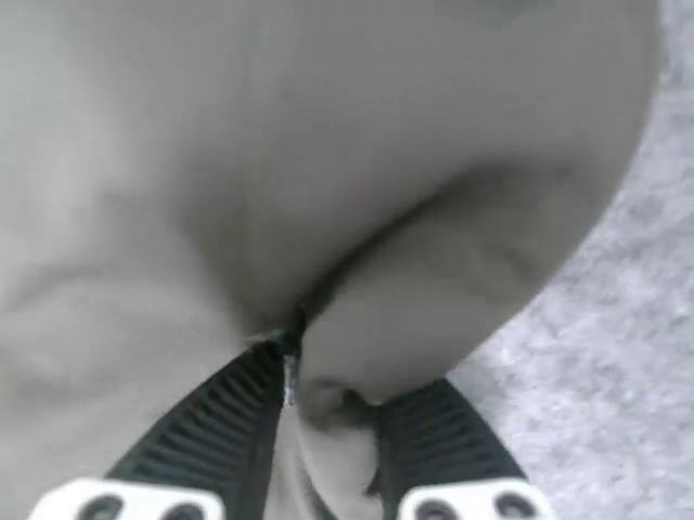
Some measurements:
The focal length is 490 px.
Input: What's the length of the vector from the surface at (654, 261) to the surface at (552, 455)? Write numbers in words.
Output: Two inches
Input: Estimate the camera's range to the surface at (552, 455). Write numbers in words.
Output: Five inches
Input: Depth reading at the surface at (659, 475)? Write numbers in words.
Output: Five inches
Input: Kindly provide the distance between the surface at (627, 413) and the surface at (669, 104). Write numbers in words.
Output: Three inches
Input: What's the camera's distance to the surface at (654, 261)? Write numbers in words.
Output: Four inches
Input: Depth check: is the surface at (578, 171) in front of the surface at (627, 413) from the camera's point of view? Yes or no?
Output: Yes
Input: farther from camera: the surface at (575, 373) or the surface at (669, 104)?
Output: The surface at (575, 373)
